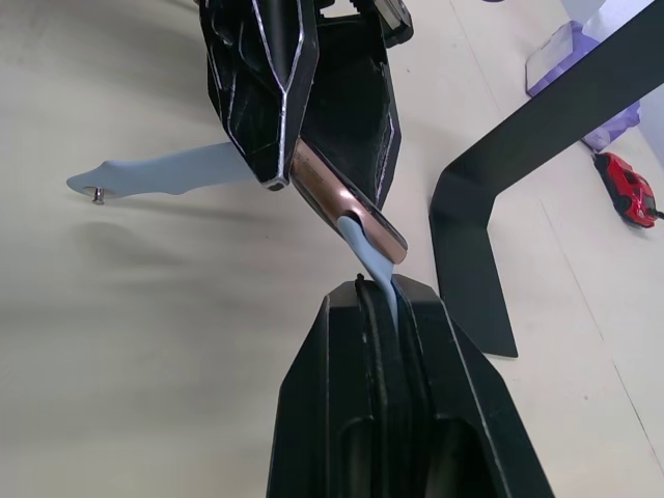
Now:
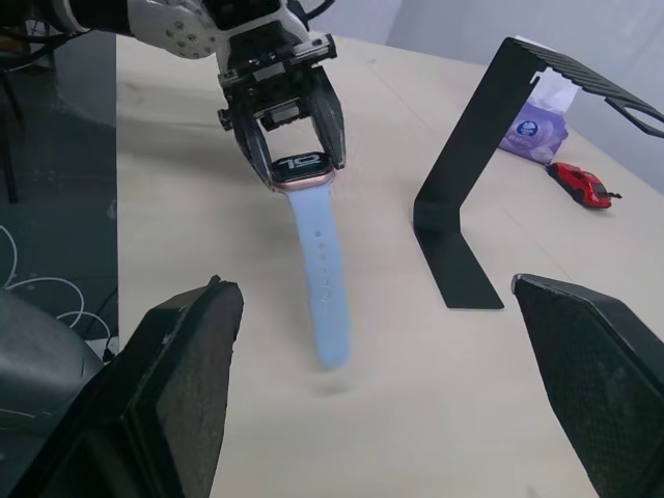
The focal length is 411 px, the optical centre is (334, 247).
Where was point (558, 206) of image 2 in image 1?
[598, 213]
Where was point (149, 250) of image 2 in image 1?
out of view
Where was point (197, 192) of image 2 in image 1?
[113, 73]
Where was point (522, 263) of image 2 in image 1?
[546, 287]
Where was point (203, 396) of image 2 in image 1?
on the gripper
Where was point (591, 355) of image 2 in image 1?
on the gripper
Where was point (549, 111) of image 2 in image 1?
hidden
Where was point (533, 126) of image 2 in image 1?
hidden
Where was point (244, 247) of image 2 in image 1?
[165, 192]
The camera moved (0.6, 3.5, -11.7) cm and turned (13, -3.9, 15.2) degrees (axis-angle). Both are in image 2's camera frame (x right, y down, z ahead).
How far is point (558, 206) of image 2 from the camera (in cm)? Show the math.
In image 1: (598, 213)
Lens distortion: small
Without the rotation = (598, 213) rotated by (-13, 3.9, -15.2) degrees = (629, 232)
Parallax in x = 629 - 558 = 71 px
Pixels from centre = 629 - 334 = 295 px
Depth = (focal length · move right - pixels from centre · move ahead) / parallax = (411 · 0.6 - 295 · (-11.7)) / 71 = (246.6 - (-3451.5)) / 71 = 3698.1 / 71 = 52.1 cm
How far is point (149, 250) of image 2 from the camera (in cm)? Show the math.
In image 1: out of view, so can't triangulate
Estimated depth ≈ 27.1 cm
